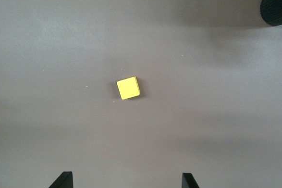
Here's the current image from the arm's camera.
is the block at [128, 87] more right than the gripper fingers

No.

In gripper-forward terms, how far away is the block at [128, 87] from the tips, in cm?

33.5 cm.

